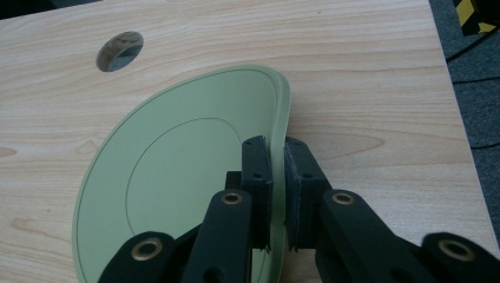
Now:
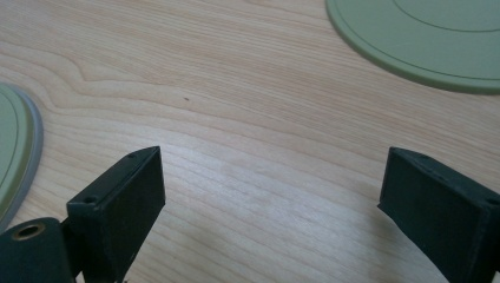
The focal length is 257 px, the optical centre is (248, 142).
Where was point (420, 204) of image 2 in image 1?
on the gripper
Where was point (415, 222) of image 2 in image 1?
on the gripper
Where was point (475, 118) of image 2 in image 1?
out of view
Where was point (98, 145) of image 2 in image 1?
out of view
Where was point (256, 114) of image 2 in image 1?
out of view
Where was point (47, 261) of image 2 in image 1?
on the gripper
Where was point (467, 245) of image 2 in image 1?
on the gripper
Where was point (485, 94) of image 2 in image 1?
out of view
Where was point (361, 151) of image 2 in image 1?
out of view
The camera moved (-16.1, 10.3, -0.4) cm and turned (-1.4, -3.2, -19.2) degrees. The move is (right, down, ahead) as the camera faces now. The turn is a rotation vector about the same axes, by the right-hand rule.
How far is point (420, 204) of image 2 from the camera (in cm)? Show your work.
Same point in image 1: it moves with the camera, so can't triangulate
Depth by eye ≈ 7.3 cm
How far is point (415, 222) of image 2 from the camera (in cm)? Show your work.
Same point in image 1: it moves with the camera, so can't triangulate
Depth by eye ≈ 7.6 cm
